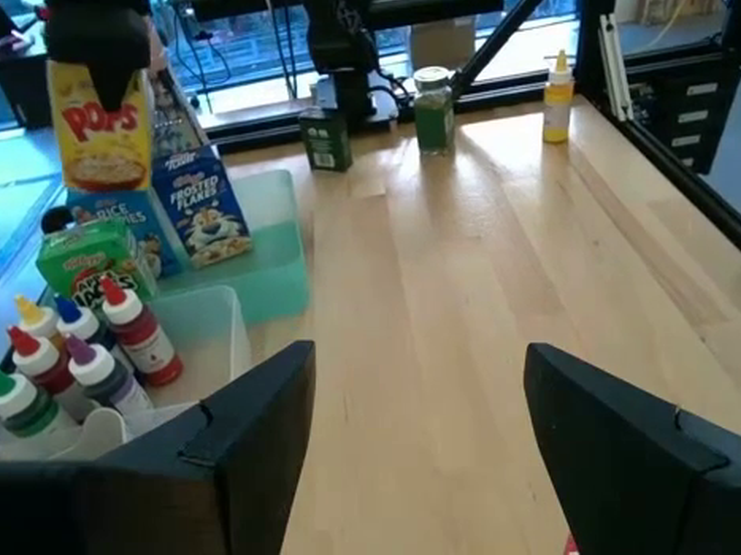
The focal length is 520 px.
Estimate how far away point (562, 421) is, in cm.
8.8
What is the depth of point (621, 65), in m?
0.710
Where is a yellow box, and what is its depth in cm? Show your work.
Position in the image: (103, 137)
Endpoints: (54, 126), (151, 126)
Size in pixels = 151 - 54 = 97 px
Physical size ≈ 8.0 cm
Depth = focal length × physical size / size in pixels = 520 × 8.0 / 97 = 42.9 cm
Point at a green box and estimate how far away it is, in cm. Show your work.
Position in the image: (322, 124)
Endpoints: (320, 108), (330, 171)
Size in pixels = √((330 - 320)² + (171 - 108)²) = 64 px
Physical size ≈ 8.4 cm
Depth = focal length × physical size / size in pixels = 520 × 8.4 / 64 = 68.2 cm
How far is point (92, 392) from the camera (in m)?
0.377
